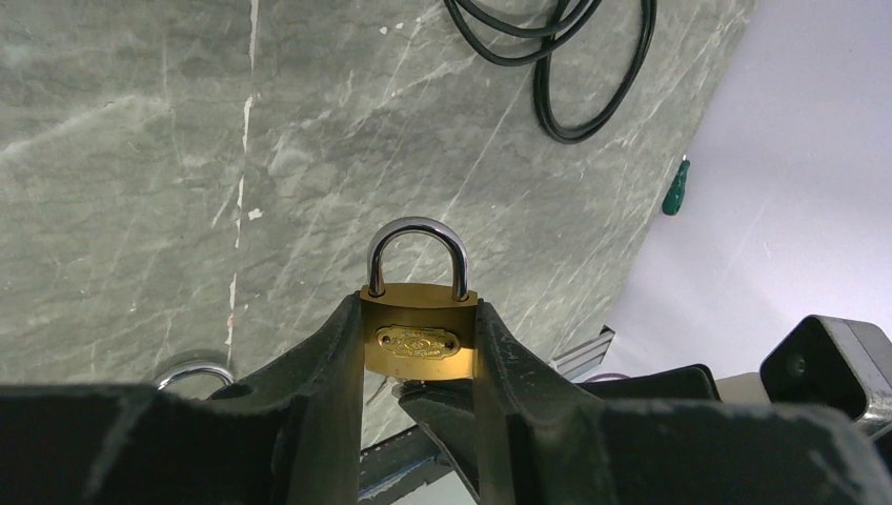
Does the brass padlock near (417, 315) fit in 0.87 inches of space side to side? No.
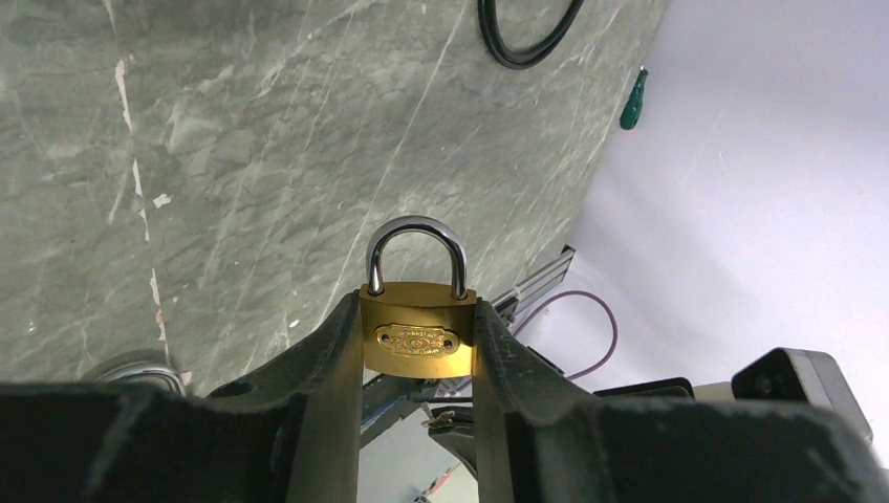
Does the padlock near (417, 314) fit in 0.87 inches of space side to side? No.
